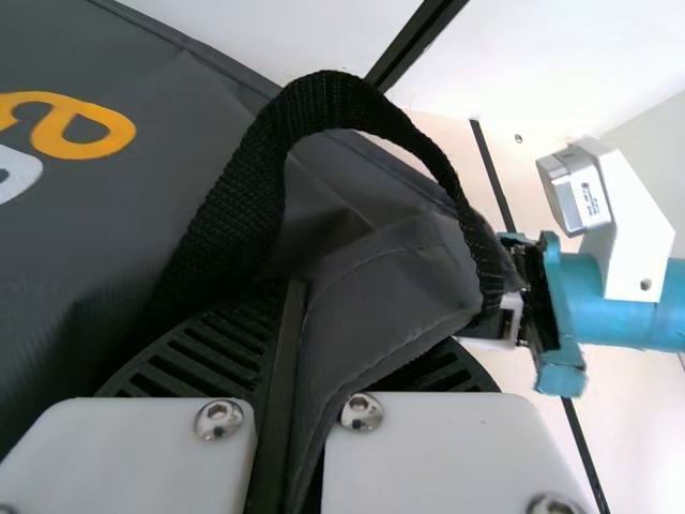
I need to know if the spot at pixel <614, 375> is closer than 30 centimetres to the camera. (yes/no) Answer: No.
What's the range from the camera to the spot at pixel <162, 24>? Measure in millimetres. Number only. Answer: 306
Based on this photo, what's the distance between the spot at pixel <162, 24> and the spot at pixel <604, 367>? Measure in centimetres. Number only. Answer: 59.9
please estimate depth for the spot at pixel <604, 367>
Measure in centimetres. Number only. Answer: 52.0
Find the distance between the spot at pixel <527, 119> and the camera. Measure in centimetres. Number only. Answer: 60.1
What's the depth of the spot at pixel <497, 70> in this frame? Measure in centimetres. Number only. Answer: 47.6
